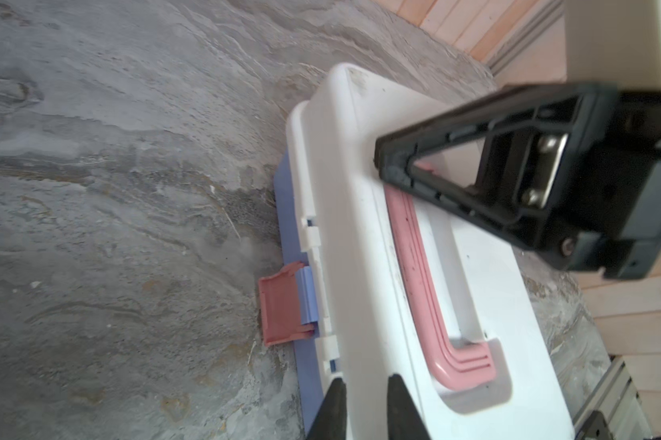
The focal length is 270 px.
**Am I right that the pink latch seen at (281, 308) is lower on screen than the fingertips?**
No.

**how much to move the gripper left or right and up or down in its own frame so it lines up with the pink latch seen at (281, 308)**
Left: 0.058 m and down: 0.039 m.

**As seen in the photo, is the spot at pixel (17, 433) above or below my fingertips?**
Below.

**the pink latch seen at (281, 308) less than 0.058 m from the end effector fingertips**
No.

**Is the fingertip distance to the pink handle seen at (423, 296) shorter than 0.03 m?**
No.

